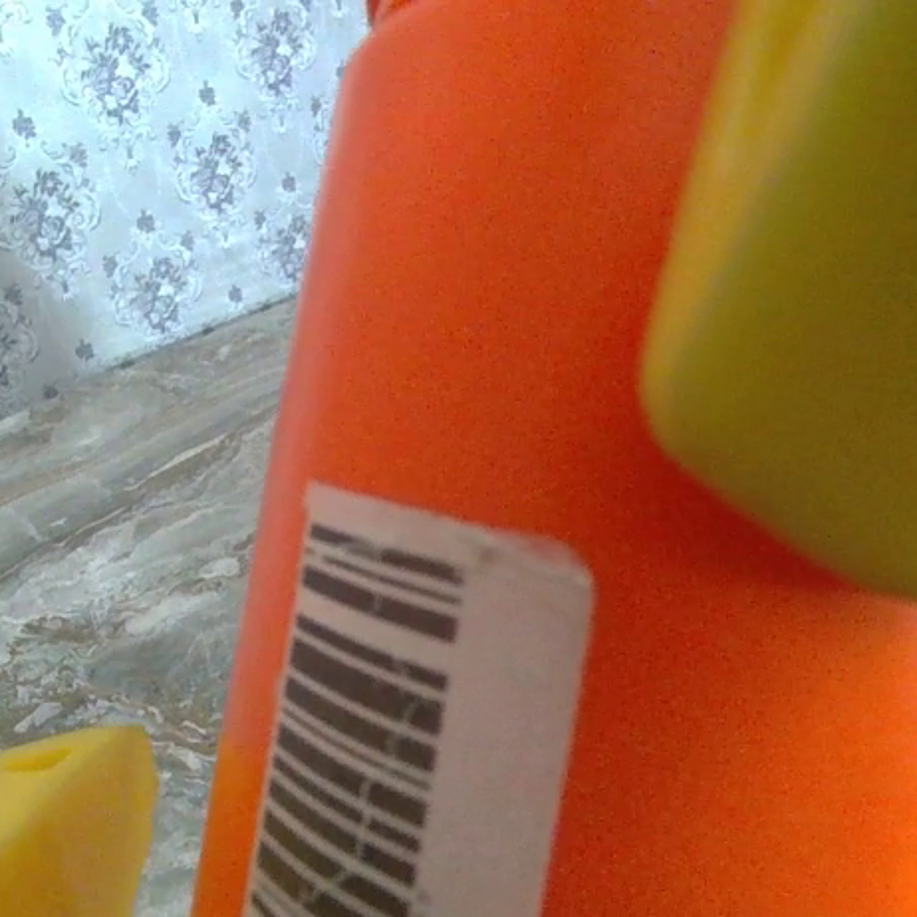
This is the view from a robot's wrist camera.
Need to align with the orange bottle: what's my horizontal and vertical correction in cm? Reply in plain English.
0.6cm to the right and 5.2cm up to line up with the orange bottle.
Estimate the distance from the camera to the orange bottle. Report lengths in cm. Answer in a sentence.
The camera is 3.5cm from the orange bottle.
